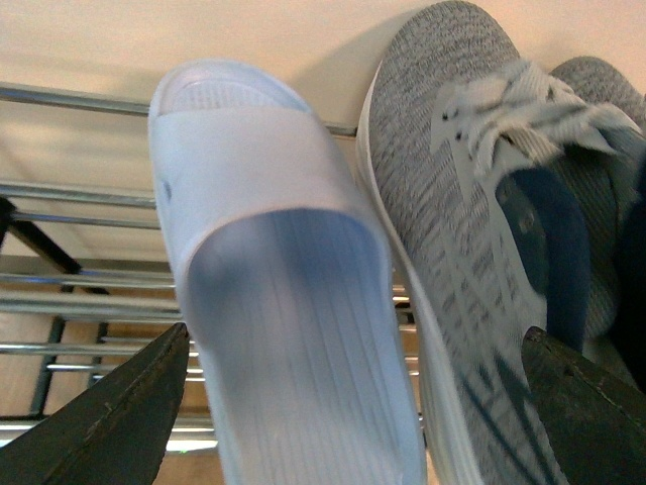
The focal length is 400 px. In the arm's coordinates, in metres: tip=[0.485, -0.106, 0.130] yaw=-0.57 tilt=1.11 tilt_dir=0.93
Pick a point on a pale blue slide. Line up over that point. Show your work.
Pale blue slide: pixel (272, 273)
Where the gripper would land: (317, 398)
Gap right in the image ≈ -0.022 m
Gap up in the image ≈ 0.050 m
Image right, in the arm's axes = (cos(yaw), sin(yaw)) = (cos(-0.57), sin(-0.57)) = (0.842, -0.540)
Image up, in the arm's axes = (-sin(yaw), cos(yaw)) = (0.540, 0.842)
Move = gap right × image right + gap up × image up = -0.022 × (0.842, -0.540) + 0.050 × (0.540, 0.842) = (0.008, 0.054) m
New position = tip + move = (0.485, -0.106) + (0.008, 0.054) = (0.493, -0.052) m
Distance to move = √(0.008² + 0.054²) = 0.055 m
Lined up already (within 0.02 m)? 0.055 ≥ 0.02, so no
